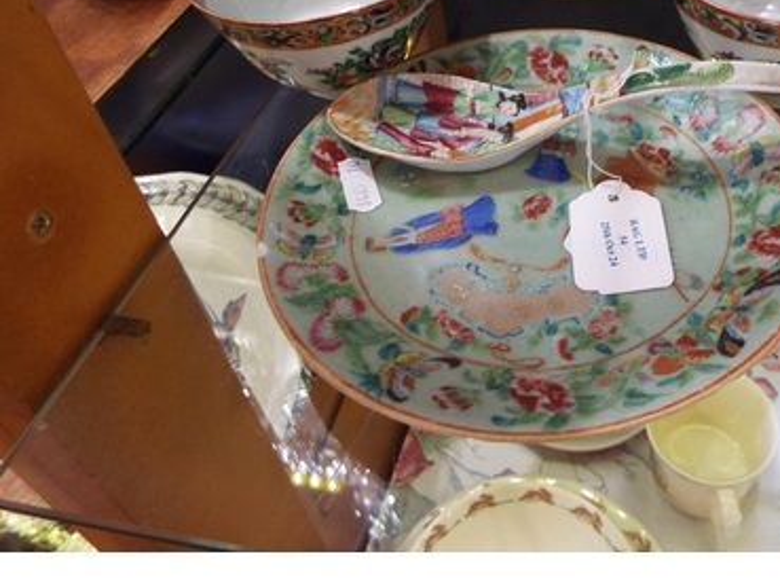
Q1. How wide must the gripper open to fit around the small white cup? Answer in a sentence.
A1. Measured across, the small white cup comes to 7.5cm.

